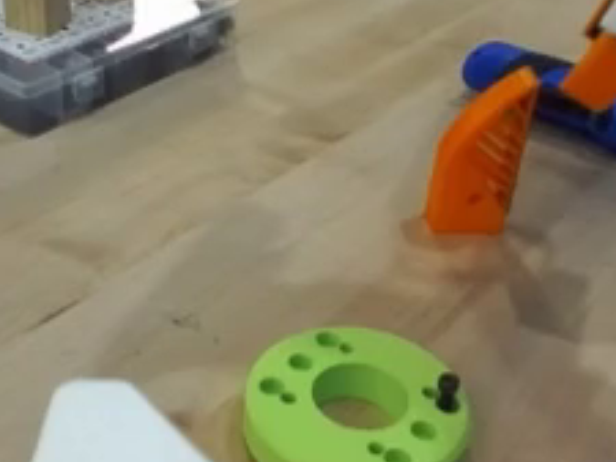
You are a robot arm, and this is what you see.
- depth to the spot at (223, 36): 0.688 m
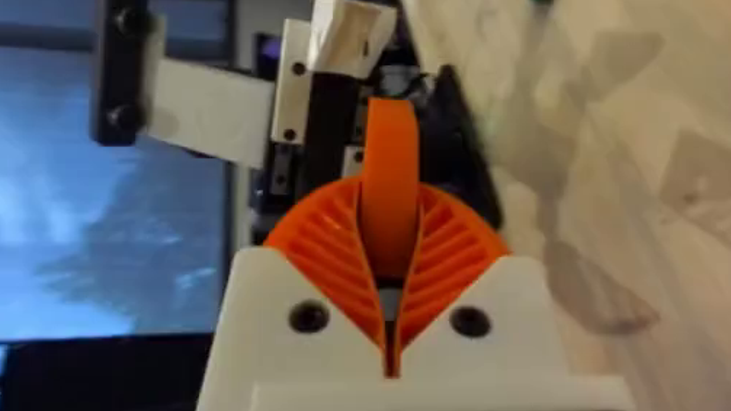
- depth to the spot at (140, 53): 0.328 m
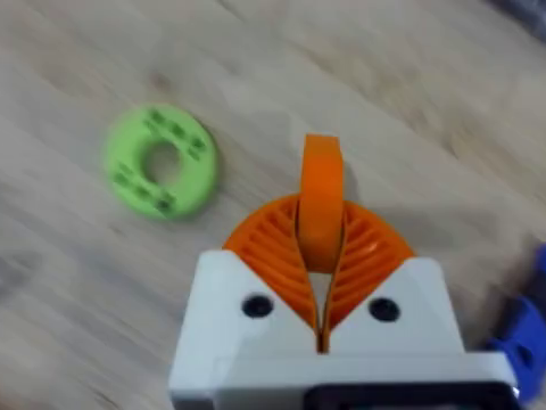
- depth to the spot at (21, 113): 0.375 m
